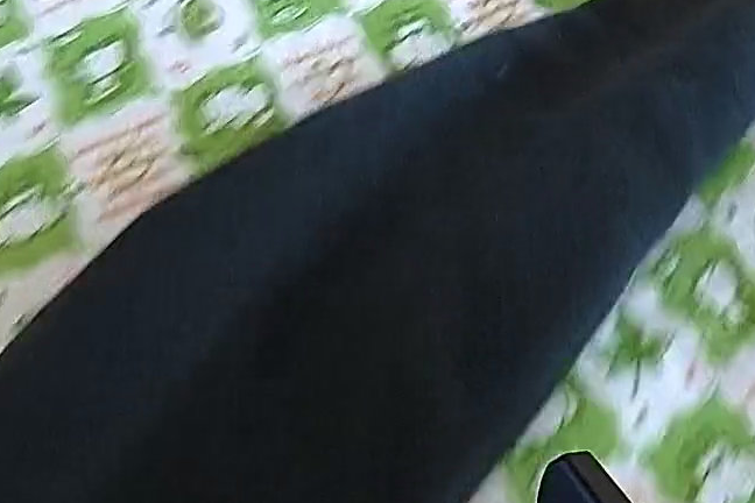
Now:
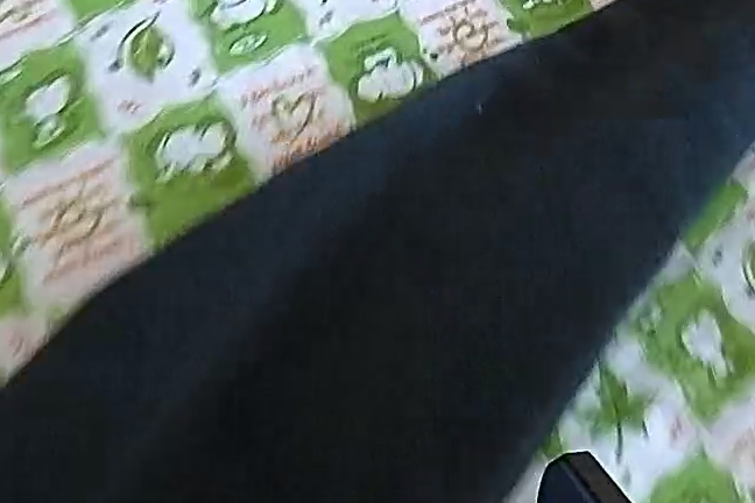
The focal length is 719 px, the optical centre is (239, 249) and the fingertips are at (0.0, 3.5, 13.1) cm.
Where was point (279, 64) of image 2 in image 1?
[318, 32]
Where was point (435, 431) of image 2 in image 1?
[454, 368]
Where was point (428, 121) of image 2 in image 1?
[449, 84]
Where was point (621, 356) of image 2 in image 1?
[637, 302]
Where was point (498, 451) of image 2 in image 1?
[516, 388]
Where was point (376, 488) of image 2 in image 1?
[401, 414]
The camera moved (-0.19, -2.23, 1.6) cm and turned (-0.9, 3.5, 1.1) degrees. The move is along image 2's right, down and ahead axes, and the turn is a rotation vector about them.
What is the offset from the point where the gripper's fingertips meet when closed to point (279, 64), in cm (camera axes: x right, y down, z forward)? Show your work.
Match in image 1: (318, 32)
Lens distortion: too large to triangulate
Depth by eye ≈ 26.0 cm
Right of the camera = (x − centre x) × depth / focal length = (279 − 239) × 26.0 / 719 = 1.4 cm
Down from the camera = (y − centre y) × depth / focal length = (64 − 249) × 26.0 / 719 = -6.7 cm
From the fingertips = (right, down, depth) − fingertips = (1.4, -6.7, 26.0) − (0.0, 3.5, 13.1) = (1.4, -10.2, 12.9) cm
If I closed now, would that point be between the fingertips? no
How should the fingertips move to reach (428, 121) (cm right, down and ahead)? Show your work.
Match in image 1: (449, 84)
Lens distortion: too large to triangulate
Depth by eye ≈ 22.9 cm
Right of the camera ≈ 6.2 cm
Down from the camera ≈ -4.2 cm
From the fingertips = (right, down, depth) − fingertips = (6.2, -4.2, 22.9) − (0.0, 3.5, 13.1) = (6.2, -7.7, 9.8) cm
If I closed now, would that point be between the fingertips? no
